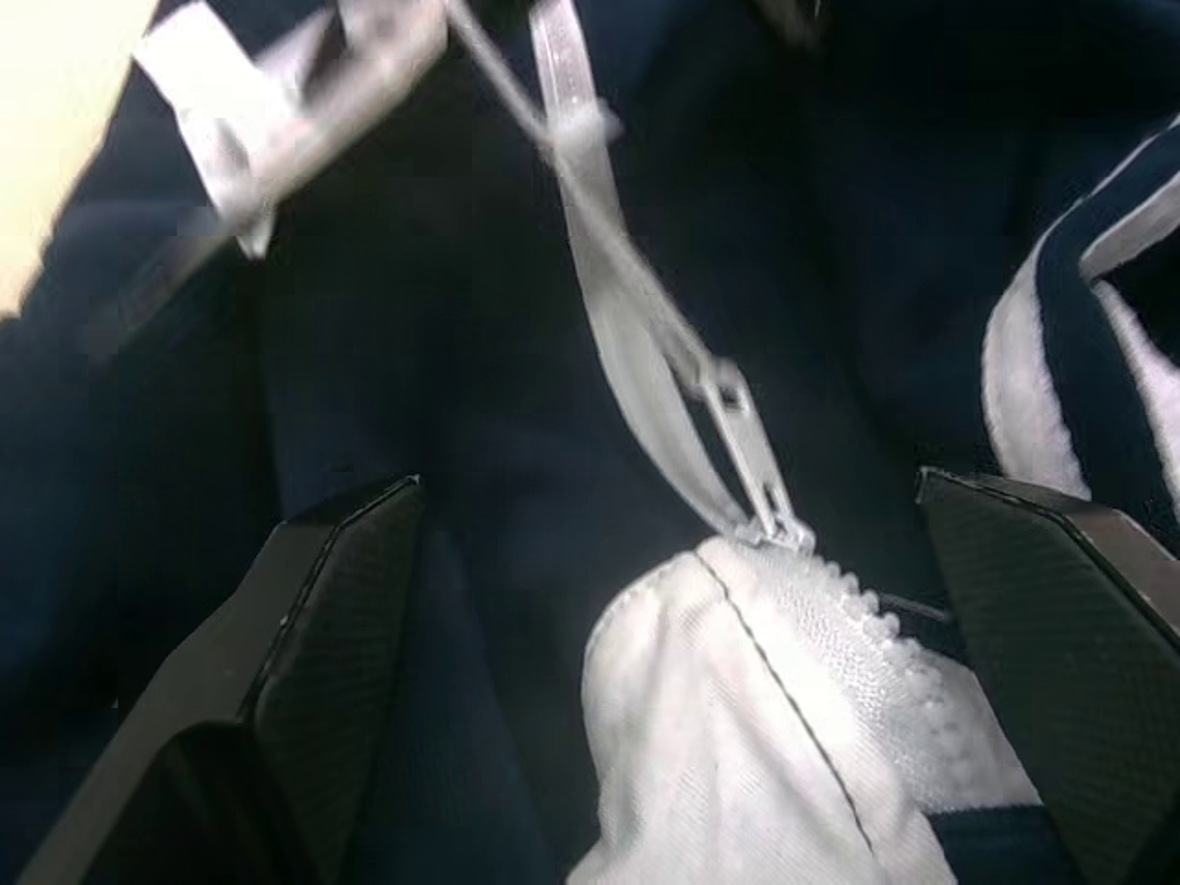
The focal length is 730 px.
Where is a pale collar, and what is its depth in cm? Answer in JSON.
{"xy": [738, 738], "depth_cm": 8.1}
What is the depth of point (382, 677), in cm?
8.2
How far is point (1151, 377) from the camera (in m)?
0.081
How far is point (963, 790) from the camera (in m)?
0.073
